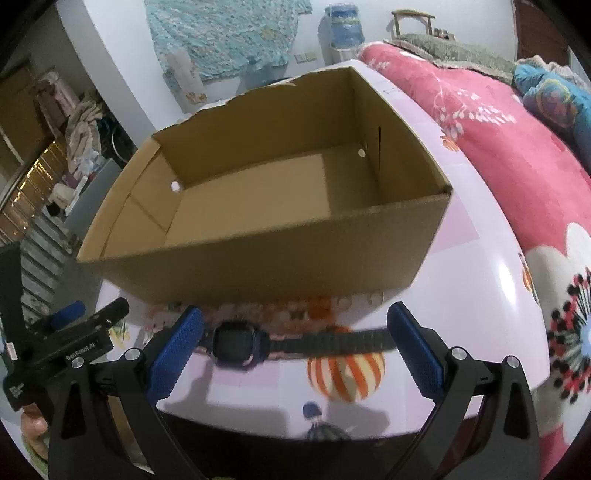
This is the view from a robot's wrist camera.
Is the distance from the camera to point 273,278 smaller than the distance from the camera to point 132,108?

yes

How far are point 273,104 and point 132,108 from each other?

around 168 cm

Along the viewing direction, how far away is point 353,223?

around 10 cm

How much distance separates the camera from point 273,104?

around 25 cm

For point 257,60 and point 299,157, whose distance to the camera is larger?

point 257,60

